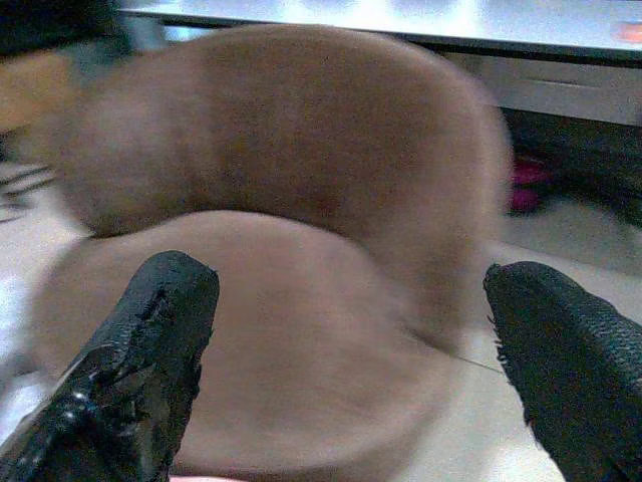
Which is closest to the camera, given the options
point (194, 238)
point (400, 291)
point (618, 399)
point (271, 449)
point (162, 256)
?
point (618, 399)

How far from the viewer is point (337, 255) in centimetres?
79.4

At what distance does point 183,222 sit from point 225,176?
0.137m

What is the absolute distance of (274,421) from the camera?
0.527m

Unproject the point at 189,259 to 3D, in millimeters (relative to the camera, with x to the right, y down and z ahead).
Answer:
(-30, 5, 93)

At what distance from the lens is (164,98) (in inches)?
33.38

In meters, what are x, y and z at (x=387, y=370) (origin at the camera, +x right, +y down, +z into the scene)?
(0.097, 0.191, 0.590)

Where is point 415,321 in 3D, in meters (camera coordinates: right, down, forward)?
(0.145, 0.127, 0.618)

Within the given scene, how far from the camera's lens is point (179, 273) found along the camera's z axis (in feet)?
0.279

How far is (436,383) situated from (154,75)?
0.797 m

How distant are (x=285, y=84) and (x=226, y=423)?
61.9cm

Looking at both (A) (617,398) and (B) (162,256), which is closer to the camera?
(A) (617,398)

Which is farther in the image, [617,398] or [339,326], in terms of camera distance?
[339,326]

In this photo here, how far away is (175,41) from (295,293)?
622 mm

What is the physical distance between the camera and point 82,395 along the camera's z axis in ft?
0.183

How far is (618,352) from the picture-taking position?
64mm

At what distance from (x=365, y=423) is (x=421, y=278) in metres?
0.210

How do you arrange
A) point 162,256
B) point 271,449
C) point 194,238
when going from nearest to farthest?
point 162,256
point 271,449
point 194,238

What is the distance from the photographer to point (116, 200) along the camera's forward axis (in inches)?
33.19

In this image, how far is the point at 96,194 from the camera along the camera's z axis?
82.4 cm

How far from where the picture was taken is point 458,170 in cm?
56.3

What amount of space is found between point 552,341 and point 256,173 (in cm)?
82.9

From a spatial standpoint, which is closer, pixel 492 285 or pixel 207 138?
pixel 492 285
